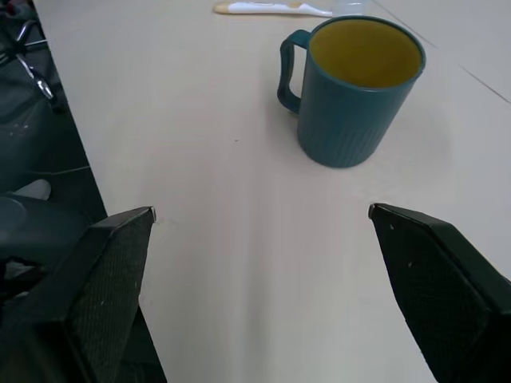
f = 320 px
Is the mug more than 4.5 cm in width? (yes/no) Yes.
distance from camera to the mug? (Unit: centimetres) 20.1 cm.
